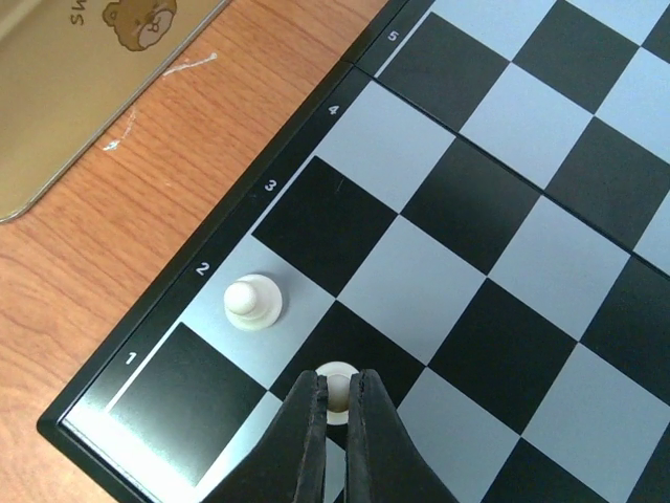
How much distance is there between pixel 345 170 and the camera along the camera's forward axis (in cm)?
12.7

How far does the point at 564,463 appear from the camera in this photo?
111mm

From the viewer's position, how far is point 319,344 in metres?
0.116

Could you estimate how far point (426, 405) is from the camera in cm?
11.3

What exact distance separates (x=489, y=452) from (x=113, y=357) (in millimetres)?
108

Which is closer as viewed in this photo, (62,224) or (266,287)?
(266,287)

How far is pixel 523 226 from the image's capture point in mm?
124

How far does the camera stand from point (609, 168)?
0.419ft

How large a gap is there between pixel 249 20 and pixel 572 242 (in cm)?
13.8

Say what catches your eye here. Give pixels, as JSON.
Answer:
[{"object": "cream-white pawn", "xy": [336, 376]}]

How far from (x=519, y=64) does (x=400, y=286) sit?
3.34 inches

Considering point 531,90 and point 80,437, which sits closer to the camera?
point 80,437

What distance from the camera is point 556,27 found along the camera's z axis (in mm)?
137

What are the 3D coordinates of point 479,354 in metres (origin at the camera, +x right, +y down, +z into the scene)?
(0.041, 0.030, 0.116)

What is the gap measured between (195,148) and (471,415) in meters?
0.123

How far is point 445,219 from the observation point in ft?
0.406

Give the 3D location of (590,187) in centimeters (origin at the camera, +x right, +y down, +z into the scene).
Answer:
(8.0, -1.9, 12.7)

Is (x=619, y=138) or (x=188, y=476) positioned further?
(x=619, y=138)
